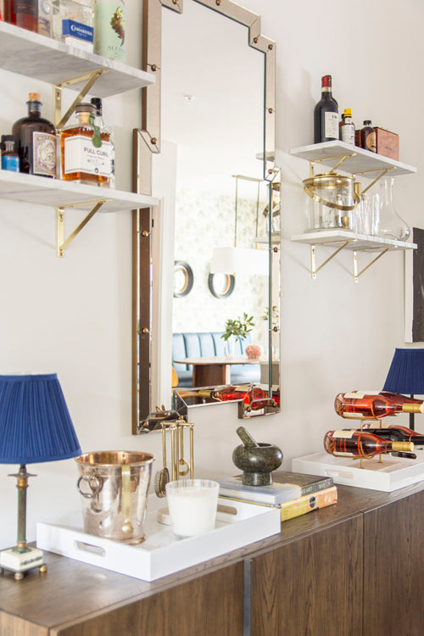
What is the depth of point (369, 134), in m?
2.469
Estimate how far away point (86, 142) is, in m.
1.407
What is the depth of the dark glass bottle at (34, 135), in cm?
137.3
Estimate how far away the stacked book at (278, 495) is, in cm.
174.0
